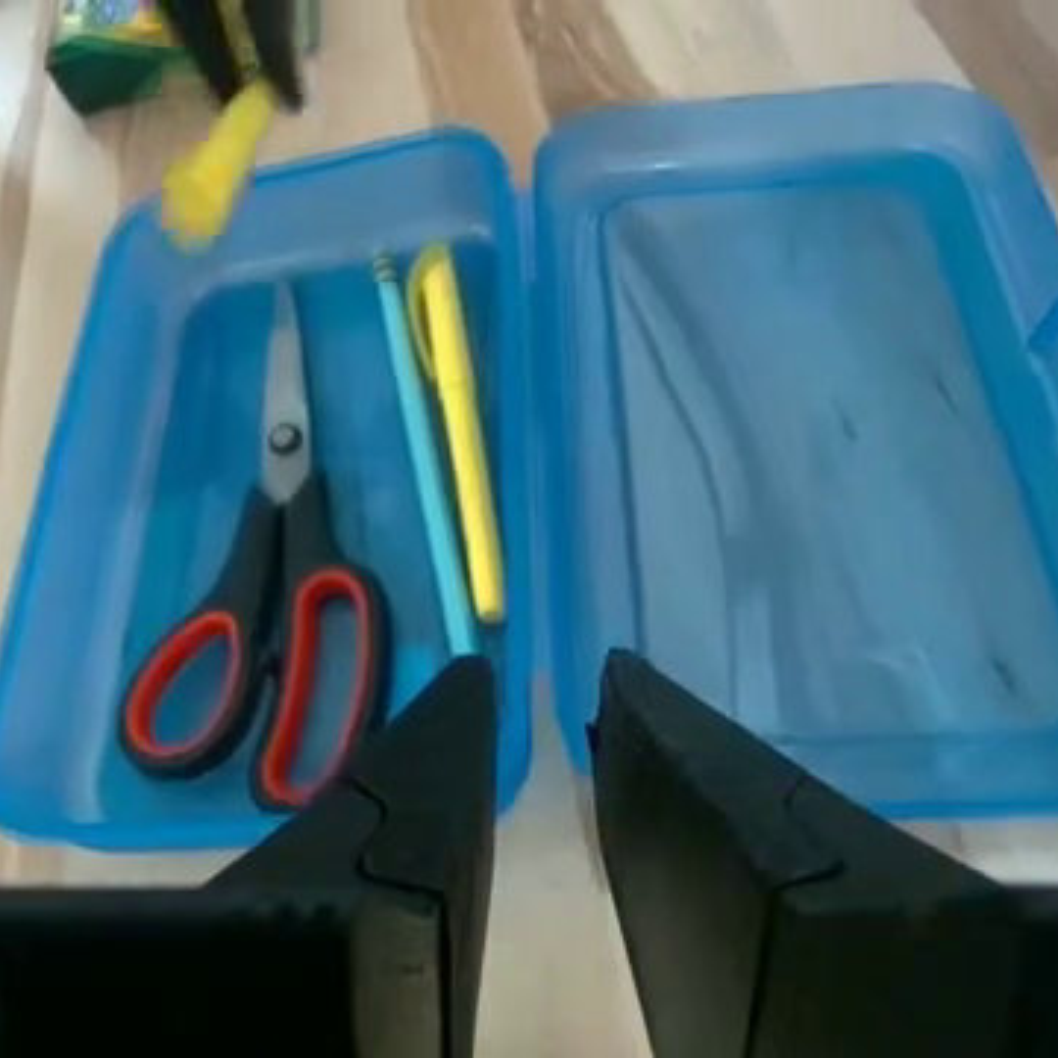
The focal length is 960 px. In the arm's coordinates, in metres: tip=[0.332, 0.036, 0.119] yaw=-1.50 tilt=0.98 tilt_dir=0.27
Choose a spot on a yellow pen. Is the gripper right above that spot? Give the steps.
Yellow pen: at (433, 295)
Spot straight below the gripper: (665, 924)
Gap right in the image ~ -0.048 m
Gap up in the image ~ 0.187 m
Image right, in the arm's axes = (cos(yaw), sin(yaw)) = (cos(-1.50), sin(-1.50)) = (0.071, -0.997)
Image up, in the arm's axes = (-sin(yaw), cos(yaw)) = (0.997, 0.071)
Move = gap right * image right + gap up * image up = -0.048 * (0.071, -0.997) + 0.187 * (0.997, 0.071) = (0.183, 0.061) m
Goal = tip + move = (0.332, 0.036) + (0.183, 0.061) = (0.515, 0.097) m
Length of the move = sqrt(0.183**2 + 0.061**2) = 0.193 m
Lined up (within 0.02 m)? 0.193 >= 0.02, so no
